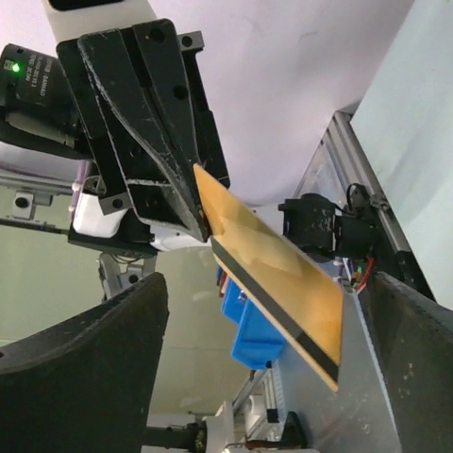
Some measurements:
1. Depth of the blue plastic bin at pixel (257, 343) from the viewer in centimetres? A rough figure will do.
87 cm.
